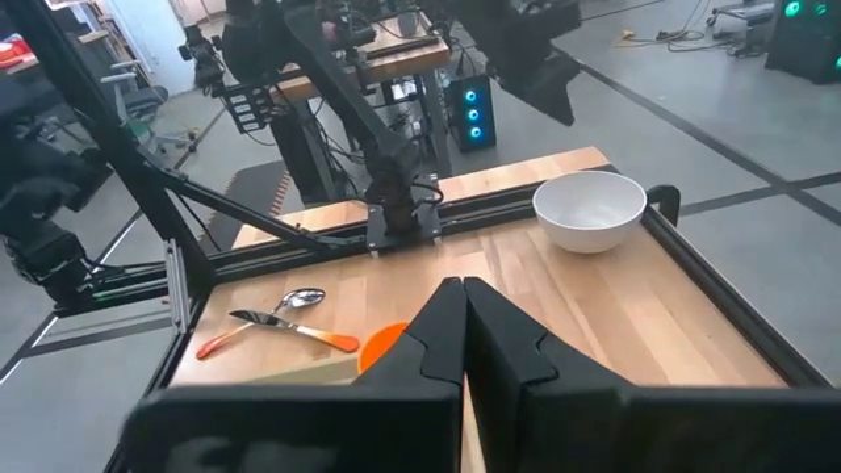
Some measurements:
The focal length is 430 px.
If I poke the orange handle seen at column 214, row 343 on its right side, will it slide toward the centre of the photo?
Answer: No.
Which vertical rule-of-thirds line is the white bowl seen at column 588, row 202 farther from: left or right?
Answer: Left.
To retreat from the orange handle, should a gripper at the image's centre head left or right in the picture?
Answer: Right.
